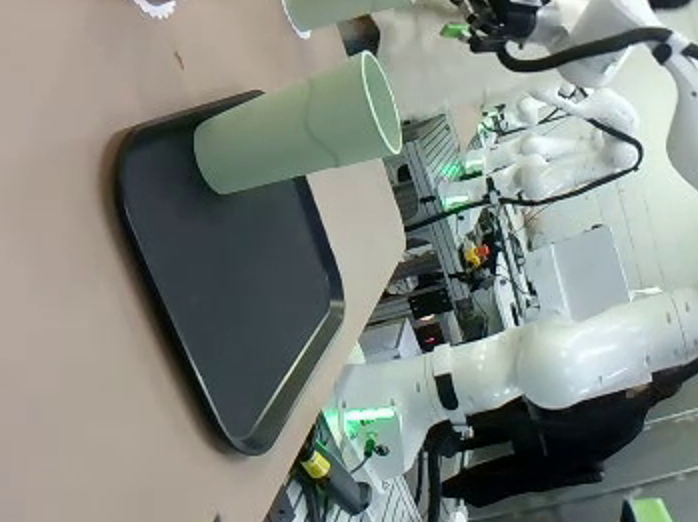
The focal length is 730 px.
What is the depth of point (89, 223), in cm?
42.2
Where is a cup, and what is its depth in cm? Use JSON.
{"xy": [333, 119], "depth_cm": 53.4}
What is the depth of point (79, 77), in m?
0.436
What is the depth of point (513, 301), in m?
2.768
